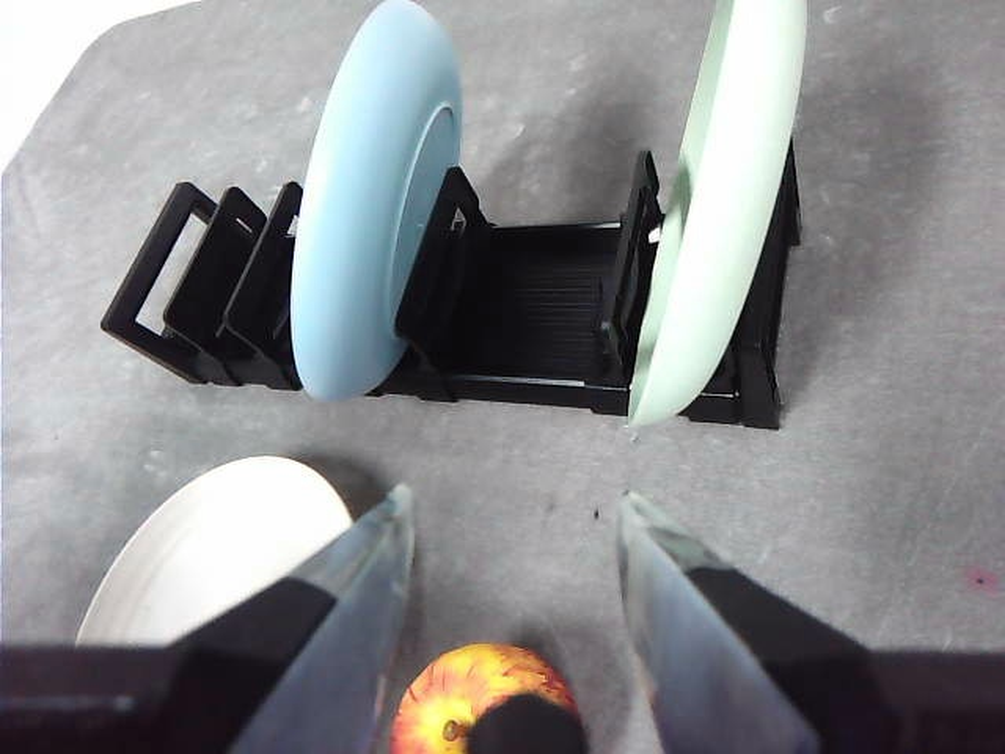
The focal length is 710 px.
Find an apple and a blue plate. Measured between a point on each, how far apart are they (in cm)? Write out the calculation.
Apple: pixel (476, 676), depth ≈ 26.9 cm
Blue plate: pixel (388, 132), depth ≈ 27.8 cm
Difference in the image plane ≈ 21.2 cm
Depth difference = 27.8 - 26.9 = 0.9 cm
Straight-line distance = √(difference in the image plane² + depth difference²) = √(21.2² + 0.9²) = 21.2 cm
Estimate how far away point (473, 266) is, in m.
0.433
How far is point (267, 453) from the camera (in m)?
0.454
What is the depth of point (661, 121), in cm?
45.5
